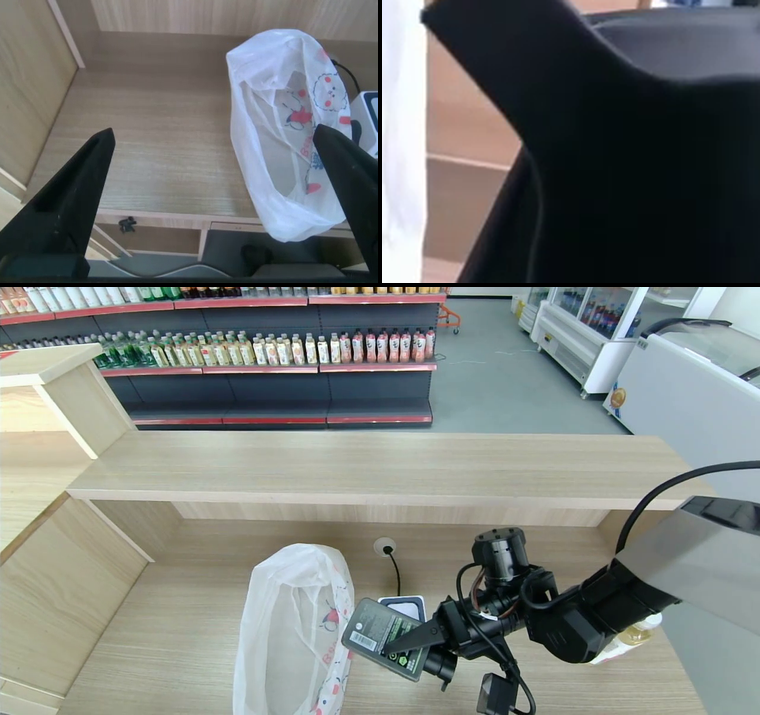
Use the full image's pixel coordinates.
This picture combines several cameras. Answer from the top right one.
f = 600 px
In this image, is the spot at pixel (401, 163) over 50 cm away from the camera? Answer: no
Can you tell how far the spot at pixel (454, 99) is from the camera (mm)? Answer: 727 mm
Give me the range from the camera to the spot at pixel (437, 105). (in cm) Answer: 73.7 cm
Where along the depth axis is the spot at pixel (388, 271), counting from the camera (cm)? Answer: 39.1 cm
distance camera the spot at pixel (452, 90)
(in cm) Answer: 72.5 cm
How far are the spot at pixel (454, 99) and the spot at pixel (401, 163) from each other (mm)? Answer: 343 mm
